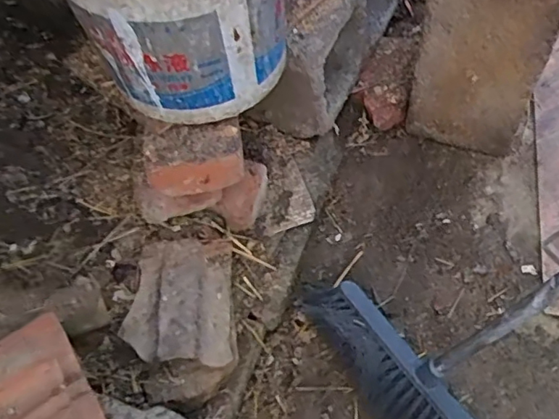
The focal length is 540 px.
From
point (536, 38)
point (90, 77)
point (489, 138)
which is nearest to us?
point (536, 38)

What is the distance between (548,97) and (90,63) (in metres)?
0.75

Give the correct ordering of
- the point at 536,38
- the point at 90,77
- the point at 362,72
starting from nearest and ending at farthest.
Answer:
the point at 536,38, the point at 90,77, the point at 362,72

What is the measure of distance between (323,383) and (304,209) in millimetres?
240

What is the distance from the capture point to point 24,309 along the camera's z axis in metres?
0.63

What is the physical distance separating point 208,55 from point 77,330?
0.33 meters

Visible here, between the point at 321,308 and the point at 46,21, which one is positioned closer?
the point at 321,308

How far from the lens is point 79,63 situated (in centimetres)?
74.5

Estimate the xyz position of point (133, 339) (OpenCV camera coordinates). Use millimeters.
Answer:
(-161, 144, 677)

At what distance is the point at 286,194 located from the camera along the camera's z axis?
0.82 meters

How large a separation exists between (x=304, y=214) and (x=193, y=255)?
7.16 inches

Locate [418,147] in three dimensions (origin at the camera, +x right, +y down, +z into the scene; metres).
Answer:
(0.244, -0.108, 0.925)

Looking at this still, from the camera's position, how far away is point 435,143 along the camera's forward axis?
918 millimetres

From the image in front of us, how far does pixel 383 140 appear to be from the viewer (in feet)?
3.07

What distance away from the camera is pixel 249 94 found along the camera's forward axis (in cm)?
66.9

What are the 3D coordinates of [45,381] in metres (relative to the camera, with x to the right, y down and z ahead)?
(-0.208, 0.152, 0.555)

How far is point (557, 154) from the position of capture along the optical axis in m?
0.86

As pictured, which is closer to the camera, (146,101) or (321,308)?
(146,101)

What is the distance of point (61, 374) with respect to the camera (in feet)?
1.82

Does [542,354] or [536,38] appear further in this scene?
[542,354]

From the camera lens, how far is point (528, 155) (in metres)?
0.88

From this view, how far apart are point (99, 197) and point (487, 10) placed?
57.4cm

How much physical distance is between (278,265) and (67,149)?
35.3 centimetres
